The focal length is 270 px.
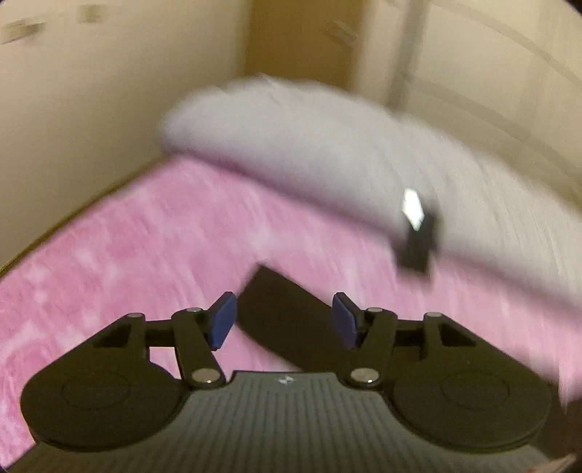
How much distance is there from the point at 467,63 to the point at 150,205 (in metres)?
1.696

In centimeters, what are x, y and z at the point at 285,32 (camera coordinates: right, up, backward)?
(-1.5, 123.9, -130.4)

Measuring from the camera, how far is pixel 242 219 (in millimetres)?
422

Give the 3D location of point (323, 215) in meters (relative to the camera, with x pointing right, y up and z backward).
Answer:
(0.061, 0.039, -0.464)

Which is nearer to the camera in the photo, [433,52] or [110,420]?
[110,420]

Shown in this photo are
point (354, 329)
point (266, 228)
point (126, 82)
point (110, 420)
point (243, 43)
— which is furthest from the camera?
point (243, 43)

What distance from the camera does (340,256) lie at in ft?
1.311

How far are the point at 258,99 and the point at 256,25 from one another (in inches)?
51.82

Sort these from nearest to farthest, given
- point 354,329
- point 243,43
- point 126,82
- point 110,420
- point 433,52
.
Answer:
point 110,420 → point 354,329 → point 126,82 → point 433,52 → point 243,43

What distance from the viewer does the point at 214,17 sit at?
3.614ft

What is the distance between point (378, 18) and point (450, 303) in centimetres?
159.0

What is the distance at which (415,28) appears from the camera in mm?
1074

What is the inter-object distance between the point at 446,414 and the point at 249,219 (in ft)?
1.316

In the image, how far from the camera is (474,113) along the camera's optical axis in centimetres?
120.5

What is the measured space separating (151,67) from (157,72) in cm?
5.5

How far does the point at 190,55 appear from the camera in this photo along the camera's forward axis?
1134 millimetres

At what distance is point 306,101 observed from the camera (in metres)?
0.555

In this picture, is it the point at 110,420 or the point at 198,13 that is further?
the point at 198,13

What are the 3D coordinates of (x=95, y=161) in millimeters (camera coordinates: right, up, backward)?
(-846, 337, -941)

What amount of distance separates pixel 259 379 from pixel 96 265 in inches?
13.60

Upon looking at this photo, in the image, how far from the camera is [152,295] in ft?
0.962

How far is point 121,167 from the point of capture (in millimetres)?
1096
